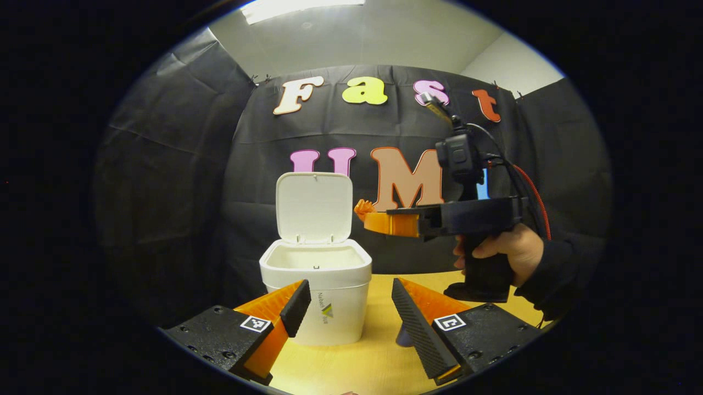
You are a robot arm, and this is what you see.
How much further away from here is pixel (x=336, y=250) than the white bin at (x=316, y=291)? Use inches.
around 7.4 inches
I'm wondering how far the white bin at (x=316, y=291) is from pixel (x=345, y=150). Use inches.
around 24.2 inches
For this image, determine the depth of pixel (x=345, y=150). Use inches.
around 27.7 inches
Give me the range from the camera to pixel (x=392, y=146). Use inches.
around 27.1 inches
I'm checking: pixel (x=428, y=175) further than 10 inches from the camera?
yes
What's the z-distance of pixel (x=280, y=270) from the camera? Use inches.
around 9.2 inches
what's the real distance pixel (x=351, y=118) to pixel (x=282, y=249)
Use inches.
around 26.6 inches
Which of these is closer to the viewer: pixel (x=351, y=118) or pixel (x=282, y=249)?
pixel (x=282, y=249)
